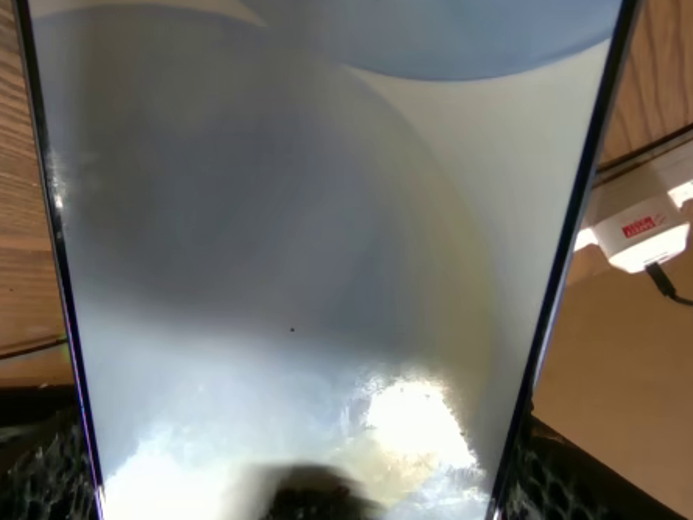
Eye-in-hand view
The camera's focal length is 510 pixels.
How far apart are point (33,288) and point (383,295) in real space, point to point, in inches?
8.5in.
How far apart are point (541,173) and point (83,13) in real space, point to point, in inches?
2.4in.
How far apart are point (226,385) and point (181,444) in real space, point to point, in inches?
0.6in.
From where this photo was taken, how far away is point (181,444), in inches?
3.3in.
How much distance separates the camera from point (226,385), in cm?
8.1cm.
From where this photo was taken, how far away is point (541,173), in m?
0.070m.
